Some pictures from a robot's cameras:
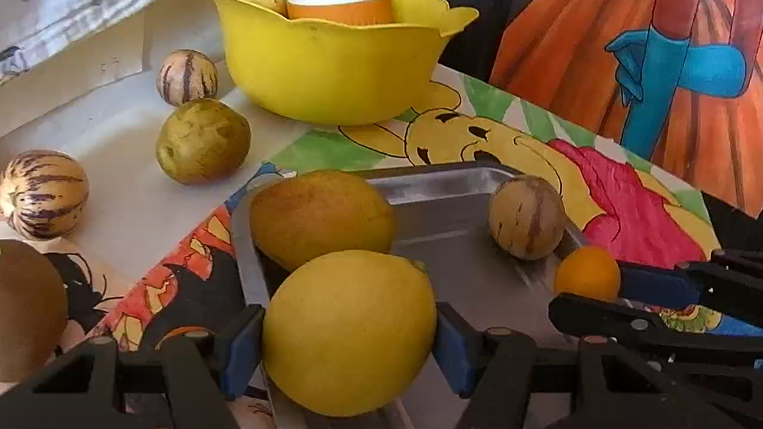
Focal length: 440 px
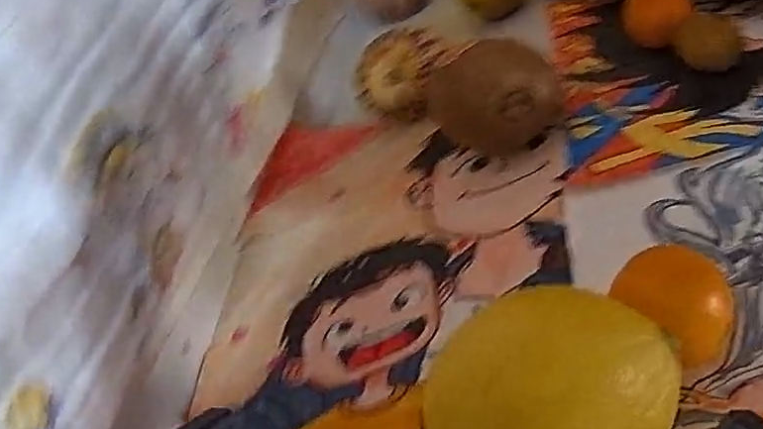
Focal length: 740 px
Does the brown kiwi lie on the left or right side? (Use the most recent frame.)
right
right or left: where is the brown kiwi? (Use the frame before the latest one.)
left
